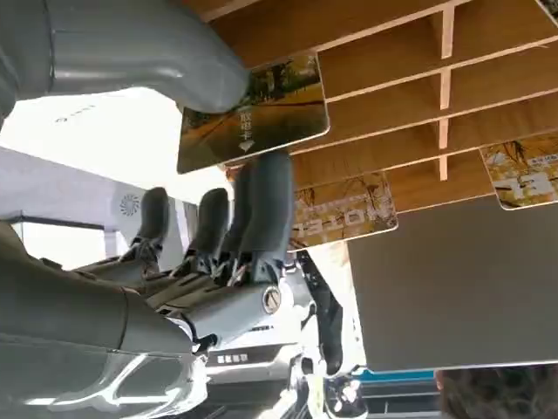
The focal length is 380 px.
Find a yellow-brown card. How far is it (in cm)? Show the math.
Position in the image: (255, 113)
Endpoints: (181, 132), (323, 91)
Size in the image = √((323 − 181)² + (132 − 91)²) = 148 px
Real size ≈ 5.5 cm
Distance = focal length × real size / size in the image = 380 × 5.5 / 148 = 14.1 cm
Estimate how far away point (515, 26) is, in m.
0.140
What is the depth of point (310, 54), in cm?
14.1
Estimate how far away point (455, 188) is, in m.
0.207
